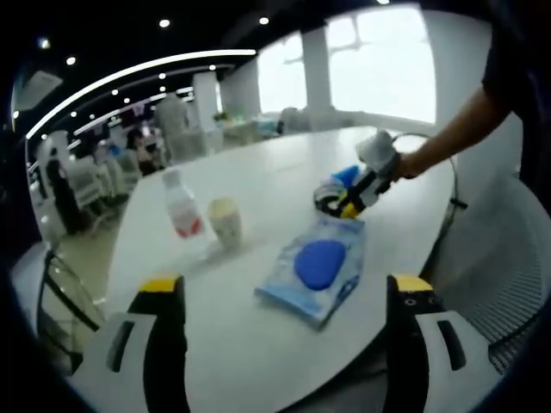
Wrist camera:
Operator: If I'm looking through this camera, how far away is the worktop seen at <284, 185>? No need to be exact. Write numbers in words.
Robot: Fifty-eight centimetres
Operator: If I'm looking through this camera, how far away is the spot at <157, 77>? No need to be exact. Write numbers in words.
Robot: Three hundred twelve centimetres
Operator: If I'm looking through this camera, how far away is the spot at <168, 175>? No need to be exact. Write numbers in words.
Robot: Twenty-four centimetres
Operator: If I'm looking through this camera, how far away is the spot at <338, 101>? No need to be exact. Write numbers in words.
Robot: Two hundred fifty-nine centimetres
Operator: If I'm looking through this camera, how far away is the spot at <318, 176>? No need to be exact. Write numbers in words.
Robot: Sixty-two centimetres
